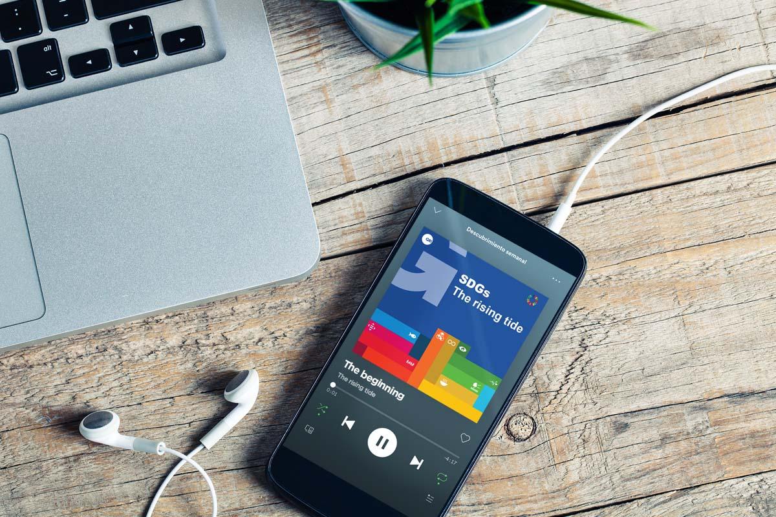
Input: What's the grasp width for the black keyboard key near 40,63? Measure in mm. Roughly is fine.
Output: 16 millimeters
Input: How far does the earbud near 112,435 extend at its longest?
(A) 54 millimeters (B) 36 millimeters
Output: (B)
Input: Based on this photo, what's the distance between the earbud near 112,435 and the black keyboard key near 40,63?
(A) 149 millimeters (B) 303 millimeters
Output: (A)
